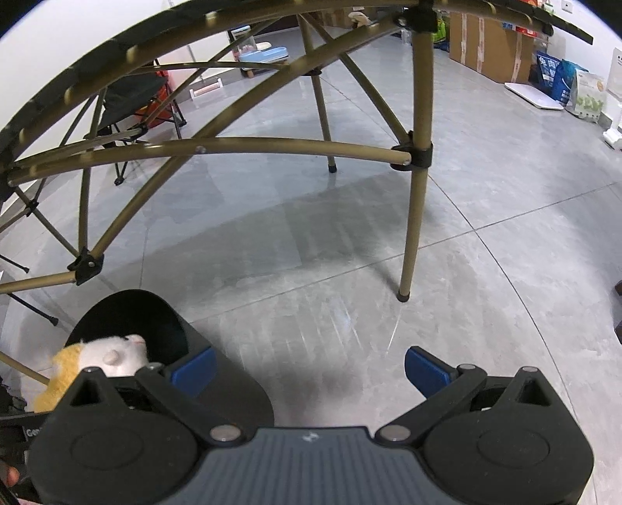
Operator: Tell me the distance from the viewpoint to the floor near (350, 233).
Robot: about 61.8 centimetres
Operator: For the spot at (449, 320) and the spot at (200, 203), whose distance to the camera is larger?
Robot: the spot at (200, 203)
Operator: Guess how far the spot at (207, 261) is from the lens.
Robot: about 64.1 centimetres
Operator: Range to the spot at (345, 317)?
Robot: about 51.6 centimetres
Operator: hey which is further back, the spot at (526, 178) or the spot at (512, 480)
Robot: the spot at (526, 178)
